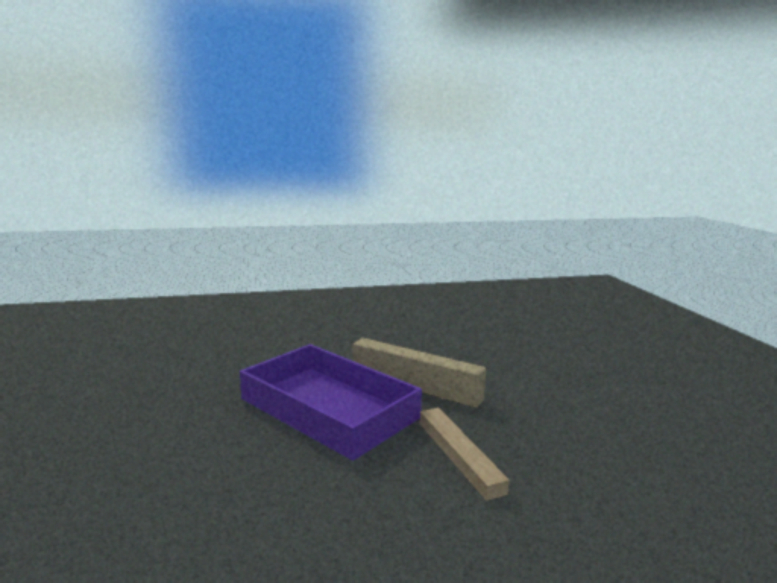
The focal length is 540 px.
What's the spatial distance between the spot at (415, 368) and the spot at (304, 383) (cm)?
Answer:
8
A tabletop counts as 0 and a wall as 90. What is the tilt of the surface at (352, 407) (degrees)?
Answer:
0
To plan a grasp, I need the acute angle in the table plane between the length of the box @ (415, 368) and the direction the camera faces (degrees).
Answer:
61
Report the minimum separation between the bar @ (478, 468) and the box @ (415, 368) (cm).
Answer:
3
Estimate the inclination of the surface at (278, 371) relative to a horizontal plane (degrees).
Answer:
89
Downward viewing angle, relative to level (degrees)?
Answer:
17
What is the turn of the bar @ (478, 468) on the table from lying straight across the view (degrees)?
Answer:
68
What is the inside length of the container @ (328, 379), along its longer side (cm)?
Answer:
10
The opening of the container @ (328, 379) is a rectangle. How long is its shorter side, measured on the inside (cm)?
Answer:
6
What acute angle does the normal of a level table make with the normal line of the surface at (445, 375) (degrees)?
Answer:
89
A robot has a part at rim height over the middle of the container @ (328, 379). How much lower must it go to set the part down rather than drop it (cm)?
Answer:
2
